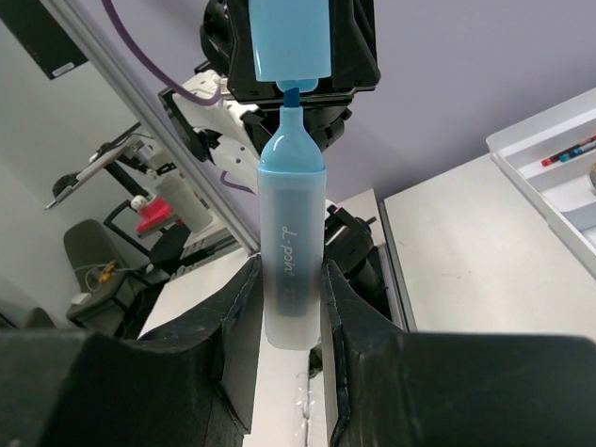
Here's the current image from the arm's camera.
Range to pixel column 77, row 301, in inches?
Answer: 96.8
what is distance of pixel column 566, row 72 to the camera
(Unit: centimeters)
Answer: 64.0
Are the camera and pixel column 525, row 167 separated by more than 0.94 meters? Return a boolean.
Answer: False
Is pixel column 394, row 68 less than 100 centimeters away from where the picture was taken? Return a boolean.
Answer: True
